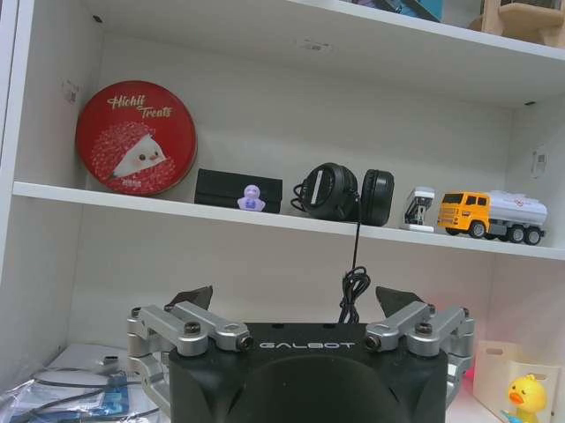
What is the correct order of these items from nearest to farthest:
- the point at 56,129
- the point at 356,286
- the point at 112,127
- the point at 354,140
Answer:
the point at 356,286 → the point at 56,129 → the point at 112,127 → the point at 354,140

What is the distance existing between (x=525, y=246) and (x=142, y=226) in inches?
28.77

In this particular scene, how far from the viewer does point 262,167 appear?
0.762 m

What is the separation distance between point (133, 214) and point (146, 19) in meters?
0.377

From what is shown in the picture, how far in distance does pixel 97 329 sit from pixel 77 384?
203mm

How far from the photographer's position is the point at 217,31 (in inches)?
25.21

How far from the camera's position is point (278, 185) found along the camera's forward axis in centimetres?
68.7

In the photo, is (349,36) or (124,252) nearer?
(349,36)

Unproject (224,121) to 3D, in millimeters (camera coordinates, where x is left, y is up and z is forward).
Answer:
(116, 202, 746)

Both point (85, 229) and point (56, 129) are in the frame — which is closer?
point (56, 129)

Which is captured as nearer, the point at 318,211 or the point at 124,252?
the point at 318,211

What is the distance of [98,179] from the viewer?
0.639 m

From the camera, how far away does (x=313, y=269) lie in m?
0.785

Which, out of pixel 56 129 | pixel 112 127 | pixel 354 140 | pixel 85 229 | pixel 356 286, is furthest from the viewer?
pixel 354 140

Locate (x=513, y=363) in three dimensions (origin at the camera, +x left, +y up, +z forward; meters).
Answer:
(-0.445, -0.283, 0.648)

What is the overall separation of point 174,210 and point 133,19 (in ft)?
1.301

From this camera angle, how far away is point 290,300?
0.780 meters

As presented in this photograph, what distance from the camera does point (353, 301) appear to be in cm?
52.7

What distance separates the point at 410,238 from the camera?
56.2 cm

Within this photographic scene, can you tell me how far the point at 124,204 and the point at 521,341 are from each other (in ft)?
2.787

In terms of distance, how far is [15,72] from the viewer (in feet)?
1.538

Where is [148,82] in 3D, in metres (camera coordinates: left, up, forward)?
(0.246, 0.252, 0.652)

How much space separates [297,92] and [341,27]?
0.204 meters
